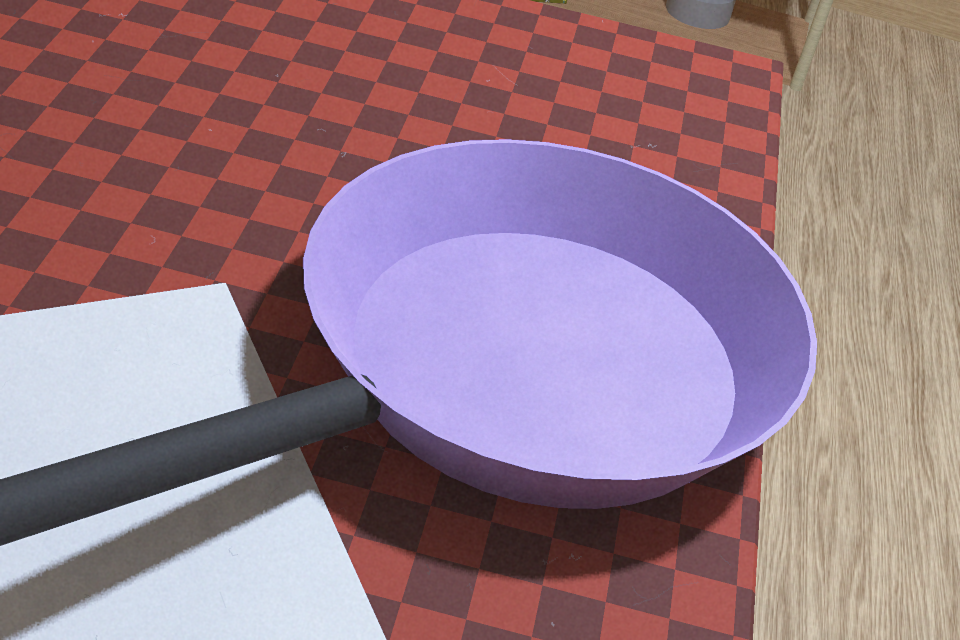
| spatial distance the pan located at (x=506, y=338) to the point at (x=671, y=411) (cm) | 8.7 |
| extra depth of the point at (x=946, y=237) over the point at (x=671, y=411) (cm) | 138.9 |
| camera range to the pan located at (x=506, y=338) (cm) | 67.4 |
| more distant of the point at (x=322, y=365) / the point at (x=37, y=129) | point at (x=37, y=129) |
